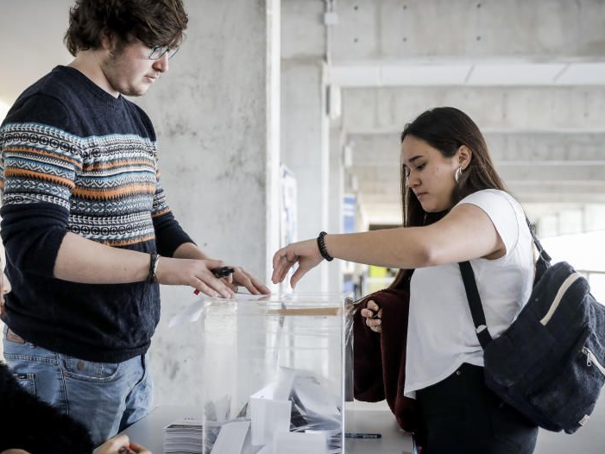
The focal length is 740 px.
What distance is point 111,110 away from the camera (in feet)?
5.48

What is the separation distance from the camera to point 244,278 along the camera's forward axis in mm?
1728

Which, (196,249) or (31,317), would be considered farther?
(196,249)

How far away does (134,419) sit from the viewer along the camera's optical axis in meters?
1.81

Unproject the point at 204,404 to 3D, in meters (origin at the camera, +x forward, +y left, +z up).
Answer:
(1.50, 0.20, -0.36)

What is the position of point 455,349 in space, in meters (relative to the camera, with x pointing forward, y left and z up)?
(1.65, -0.34, -0.27)

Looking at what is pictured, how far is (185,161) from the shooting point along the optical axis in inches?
137

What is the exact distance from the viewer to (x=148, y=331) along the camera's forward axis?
1.73 m

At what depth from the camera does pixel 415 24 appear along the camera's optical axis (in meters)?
6.43

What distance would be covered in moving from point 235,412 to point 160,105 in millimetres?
2231

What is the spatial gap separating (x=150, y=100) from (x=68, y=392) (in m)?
2.13

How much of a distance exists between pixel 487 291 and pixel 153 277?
0.74m

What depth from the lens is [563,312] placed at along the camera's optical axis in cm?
159

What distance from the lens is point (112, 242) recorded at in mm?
1627

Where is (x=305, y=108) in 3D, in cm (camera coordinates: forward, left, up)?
(708, -2, 114)

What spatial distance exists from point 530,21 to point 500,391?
5.31 m

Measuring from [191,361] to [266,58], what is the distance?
145cm

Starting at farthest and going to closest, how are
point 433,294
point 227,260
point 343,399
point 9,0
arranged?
point 9,0 → point 227,260 → point 433,294 → point 343,399

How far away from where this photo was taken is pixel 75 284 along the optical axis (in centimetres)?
158

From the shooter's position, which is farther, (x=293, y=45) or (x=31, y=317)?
(x=293, y=45)

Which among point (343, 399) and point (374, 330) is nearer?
point (343, 399)

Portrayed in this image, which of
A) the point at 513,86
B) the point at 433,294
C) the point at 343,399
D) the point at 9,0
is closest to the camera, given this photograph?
the point at 343,399

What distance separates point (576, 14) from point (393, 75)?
9.75ft
